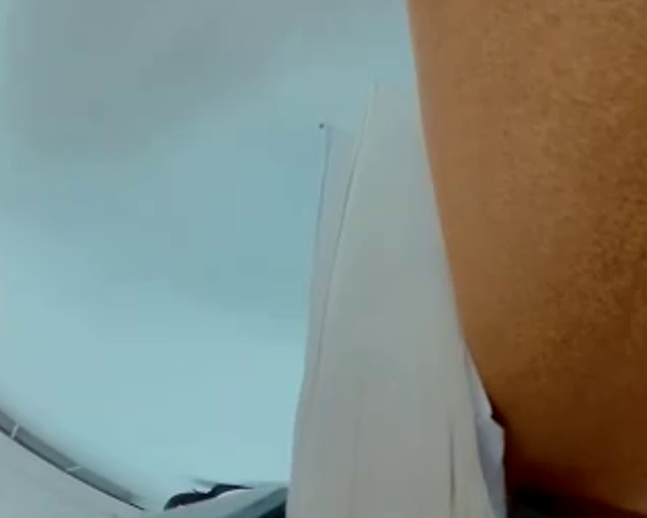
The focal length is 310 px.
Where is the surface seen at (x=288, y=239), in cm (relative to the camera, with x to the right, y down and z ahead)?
(-3.4, -1.9, 31.9)

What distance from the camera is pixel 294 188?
0.284 m

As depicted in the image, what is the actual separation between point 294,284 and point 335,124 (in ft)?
0.580

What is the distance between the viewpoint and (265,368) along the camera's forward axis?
0.471 meters

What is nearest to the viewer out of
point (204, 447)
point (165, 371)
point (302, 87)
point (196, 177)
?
point (302, 87)

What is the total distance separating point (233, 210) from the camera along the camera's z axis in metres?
0.315

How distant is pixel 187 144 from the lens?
0.283m

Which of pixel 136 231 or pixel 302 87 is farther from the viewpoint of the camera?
pixel 136 231

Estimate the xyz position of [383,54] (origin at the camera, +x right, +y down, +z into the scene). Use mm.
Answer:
(34, -142, 204)

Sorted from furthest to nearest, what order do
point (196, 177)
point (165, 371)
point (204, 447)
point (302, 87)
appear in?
point (204, 447) → point (165, 371) → point (196, 177) → point (302, 87)

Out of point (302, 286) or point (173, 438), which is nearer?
point (302, 286)

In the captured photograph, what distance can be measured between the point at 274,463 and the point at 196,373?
0.442 meters

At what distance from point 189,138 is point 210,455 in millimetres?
911

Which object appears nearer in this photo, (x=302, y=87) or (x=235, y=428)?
(x=302, y=87)

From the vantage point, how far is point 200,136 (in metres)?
0.276

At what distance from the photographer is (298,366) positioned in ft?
1.476

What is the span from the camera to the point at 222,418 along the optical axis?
0.628 metres

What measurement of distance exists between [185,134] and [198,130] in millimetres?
13

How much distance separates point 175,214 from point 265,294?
13.1cm

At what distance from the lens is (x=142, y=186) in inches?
12.61

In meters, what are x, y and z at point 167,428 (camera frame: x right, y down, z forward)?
(-0.453, 0.433, 0.762)

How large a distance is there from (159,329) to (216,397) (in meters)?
0.195

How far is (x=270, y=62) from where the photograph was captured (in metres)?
0.228
